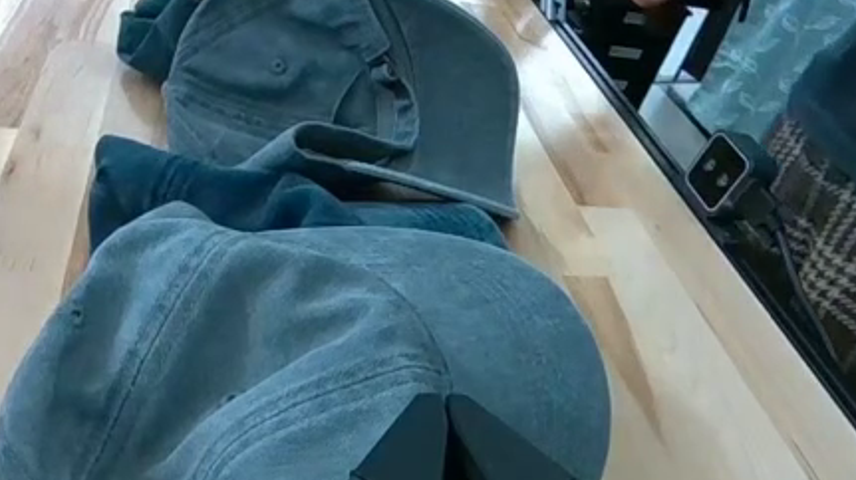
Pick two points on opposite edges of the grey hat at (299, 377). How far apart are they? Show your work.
Actual span ≈ 21.4 cm
Edge pixels: (14, 377), (604, 377)
Span in pixels = 604 - 14 = 590 px
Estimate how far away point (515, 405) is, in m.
0.241
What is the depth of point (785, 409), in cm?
35.0
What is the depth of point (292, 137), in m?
0.322
